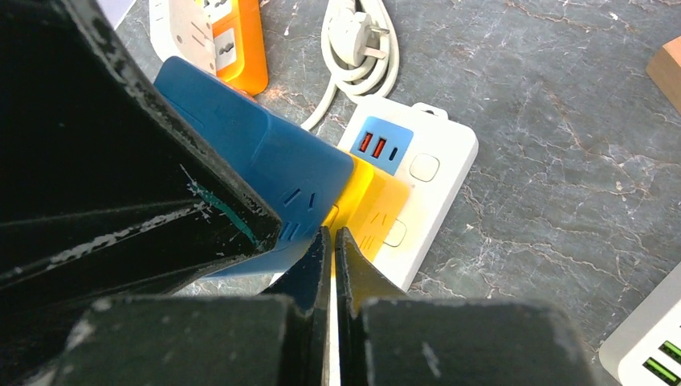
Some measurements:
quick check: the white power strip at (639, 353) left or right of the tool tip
To line up with the white power strip at (639, 353), the gripper must shift right.

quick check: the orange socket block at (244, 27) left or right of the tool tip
To line up with the orange socket block at (244, 27), the gripper must shift left.

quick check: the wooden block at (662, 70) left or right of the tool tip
To line up with the wooden block at (662, 70), the gripper must shift right.

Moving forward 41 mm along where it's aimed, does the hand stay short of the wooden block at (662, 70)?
Yes.

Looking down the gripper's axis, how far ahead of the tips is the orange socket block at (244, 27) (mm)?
Depth-wise, along the approach, the orange socket block at (244, 27) lies in front of the fingers by 209 mm.

